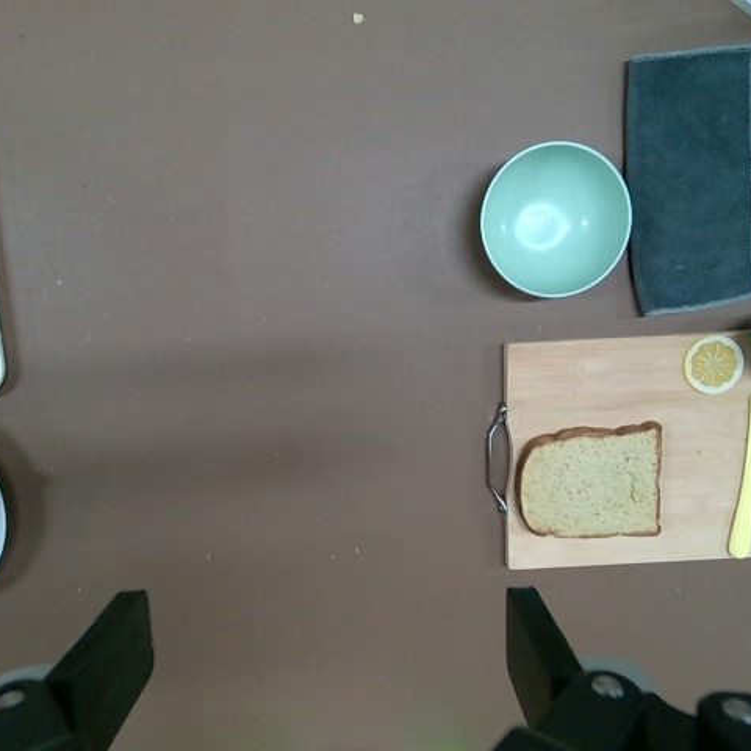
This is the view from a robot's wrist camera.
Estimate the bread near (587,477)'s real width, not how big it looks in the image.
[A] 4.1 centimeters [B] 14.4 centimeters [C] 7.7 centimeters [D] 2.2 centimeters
[B]
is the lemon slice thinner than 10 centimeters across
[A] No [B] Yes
[B]
